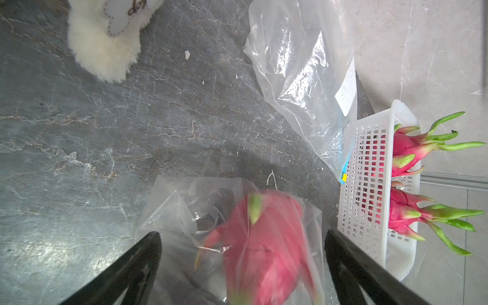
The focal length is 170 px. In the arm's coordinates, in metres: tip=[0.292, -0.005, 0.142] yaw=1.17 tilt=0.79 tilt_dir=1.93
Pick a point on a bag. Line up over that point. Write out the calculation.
Bag: pixel (309, 79)
Spot straight below the gripper: (177, 195)
Error right in the picture ≈ 0.149 m
Error up in the picture ≈ 0.139 m
Picture right, in the arm's axes = (cos(yaw), sin(yaw)) = (cos(1.17), sin(1.17)) = (0.390, 0.921)
Picture up, in the arm's axes = (-sin(yaw), cos(yaw)) = (-0.921, 0.390)
Move = error right × picture right + error up × picture up = 0.149 × (0.390, 0.921) + 0.139 × (-0.921, 0.390) = (-0.070, 0.191) m
Goal = tip + move = (0.292, -0.005) + (-0.070, 0.191) = (0.222, 0.186) m
Length of the move = √((-0.070)² + 0.191²) = 0.203 m
Lined up before moving (within 0.02 m)? 0.203 ≥ 0.02, so no
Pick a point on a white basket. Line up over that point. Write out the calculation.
White basket: pixel (363, 217)
Spot straight below the gripper: (177, 195)
Error right in the picture ≈ 0.359 m
Error up in the picture ≈ -0.080 m
Picture right, in the arm's axes = (cos(yaw), sin(yaw)) = (cos(1.17), sin(1.17)) = (0.390, 0.921)
Picture up, in the arm's axes = (-sin(yaw), cos(yaw)) = (-0.921, 0.390)
Move = error right × picture right + error up × picture up = 0.359 × (0.390, 0.921) + (-0.080) × (-0.921, 0.390) = (0.214, 0.299) m
Goal = tip + move = (0.292, -0.005) + (0.214, 0.299) = (0.506, 0.294) m
Length of the move = √(0.214² + 0.299²) = 0.368 m
Lined up before moving (within 0.02 m)? 0.368 ≥ 0.02, so no
